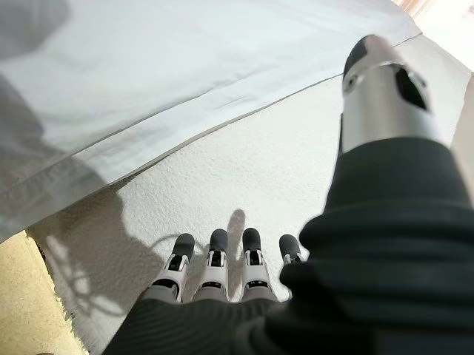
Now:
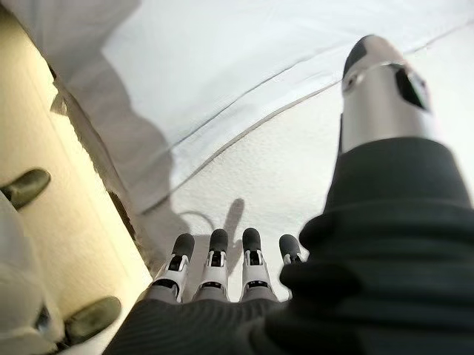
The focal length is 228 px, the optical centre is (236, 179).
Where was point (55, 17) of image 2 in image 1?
out of view
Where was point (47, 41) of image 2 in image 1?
out of view
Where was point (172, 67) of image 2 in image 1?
[79, 102]
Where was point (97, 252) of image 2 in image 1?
[30, 305]
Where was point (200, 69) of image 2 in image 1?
[110, 103]
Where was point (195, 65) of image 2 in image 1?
[106, 98]
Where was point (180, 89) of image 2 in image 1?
[86, 125]
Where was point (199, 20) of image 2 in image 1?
[113, 52]
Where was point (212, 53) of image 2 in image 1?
[126, 85]
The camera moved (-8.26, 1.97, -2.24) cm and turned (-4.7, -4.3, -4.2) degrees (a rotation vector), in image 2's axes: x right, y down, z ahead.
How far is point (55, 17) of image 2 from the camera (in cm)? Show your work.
Match in image 1: out of view, so can't triangulate
Depth ≈ 36.6 cm
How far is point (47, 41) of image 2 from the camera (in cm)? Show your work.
Match in image 1: out of view, so can't triangulate
Depth ≈ 36.9 cm
